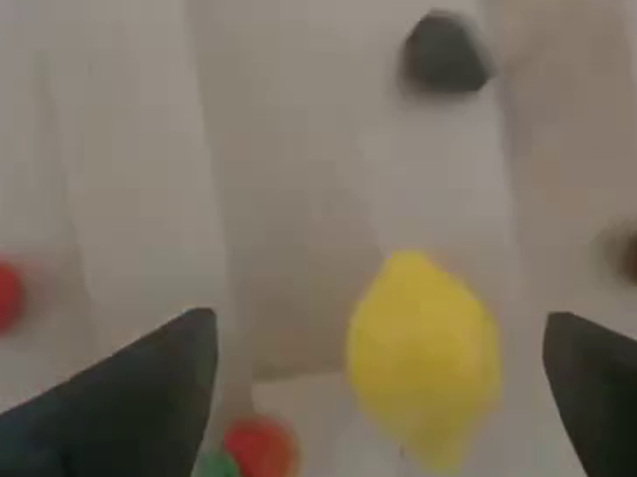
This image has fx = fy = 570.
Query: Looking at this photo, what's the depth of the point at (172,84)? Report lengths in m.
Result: 0.177 metres.
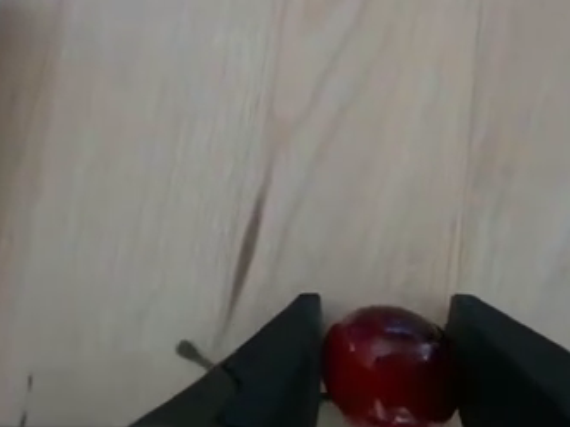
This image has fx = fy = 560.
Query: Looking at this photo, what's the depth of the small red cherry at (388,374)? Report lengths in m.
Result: 0.085 metres.
